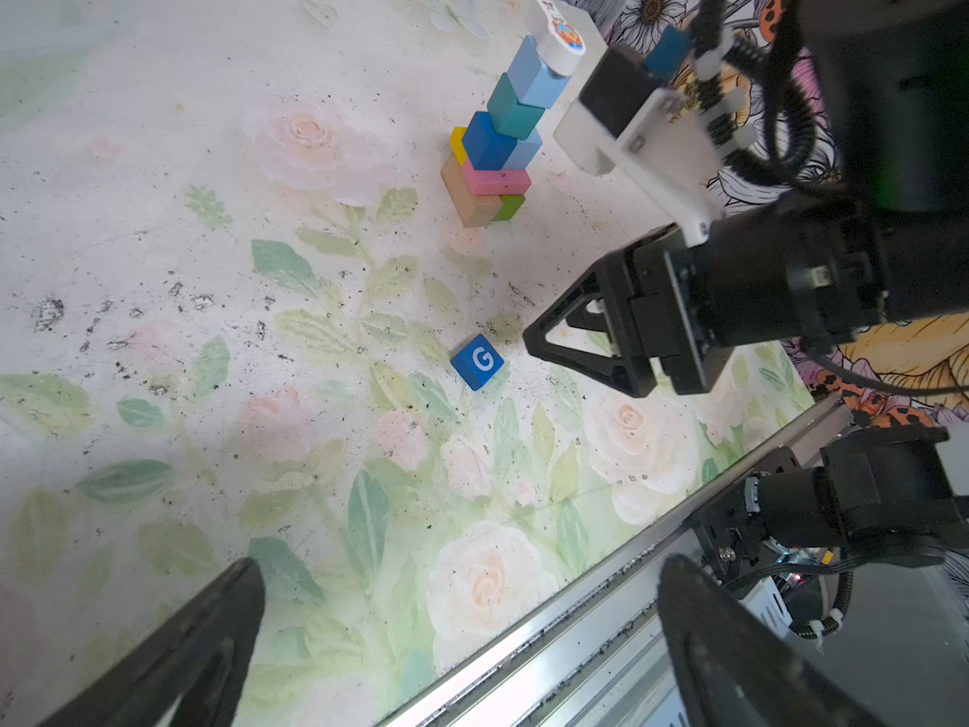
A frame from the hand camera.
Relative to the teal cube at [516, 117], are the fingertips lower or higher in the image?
lower
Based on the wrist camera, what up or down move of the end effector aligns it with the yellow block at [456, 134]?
up 8.5cm
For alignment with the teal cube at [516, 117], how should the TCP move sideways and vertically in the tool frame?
right 4.6cm; up 9.6cm
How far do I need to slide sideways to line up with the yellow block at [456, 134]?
left 0.2cm
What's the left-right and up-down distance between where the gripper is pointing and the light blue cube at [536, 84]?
right 5.7cm; up 11.5cm
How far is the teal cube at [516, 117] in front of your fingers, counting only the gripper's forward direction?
29.9cm
